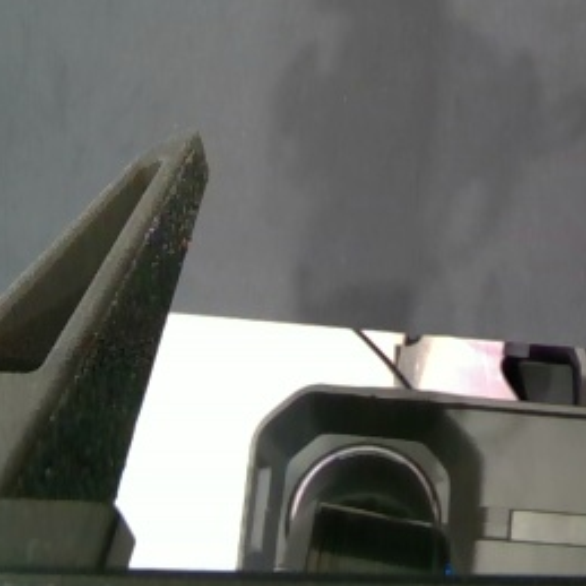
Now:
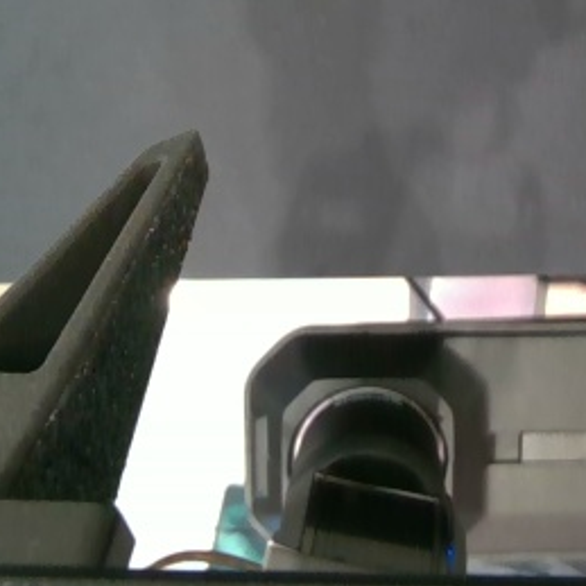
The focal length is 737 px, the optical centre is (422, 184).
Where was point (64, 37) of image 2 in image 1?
[165, 82]
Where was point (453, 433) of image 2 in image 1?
[448, 500]
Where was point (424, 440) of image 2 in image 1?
[420, 502]
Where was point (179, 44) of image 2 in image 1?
[261, 98]
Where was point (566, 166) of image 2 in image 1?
[577, 240]
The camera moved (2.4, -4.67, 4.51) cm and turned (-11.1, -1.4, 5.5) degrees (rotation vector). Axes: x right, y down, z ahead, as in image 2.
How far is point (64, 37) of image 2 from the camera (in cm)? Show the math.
In image 1: (165, 82)
Lens distortion: small
Corrected for the turn = (165, 82) rotated by (11.1, 1.4, -5.5) degrees = (158, -42)
Parallax in x = 158 - 64 = 94 px
Pixels from centre = 158 - 422 = -264 px
Depth = (focal length * move right - pixels from centre * move ahead) / parallax = (737 * 2.4 - (-264) * 4.51) / 94 = (1768.8 - (-1190.64)) / 94 = 2959.44 / 94 = 31.5 cm
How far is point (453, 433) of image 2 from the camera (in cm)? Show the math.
In image 1: (448, 500)
Lens distortion: small
Corrected for the turn = (448, 500) rotated by (11.1, 1.4, -5.5) degrees = (486, 338)
Parallax in y = 338 - 433 = -95 px
Pixels from centre = 338 - 184 = 154 px
Depth = (focal length * move down - pixels from centre * move ahead) / parallax = (737 * (-4.67) - 154 * 4.51) / (-95) = (-3441.79 - 694.54) / (-95) = -4136.33 / (-95) = 43.5 cm
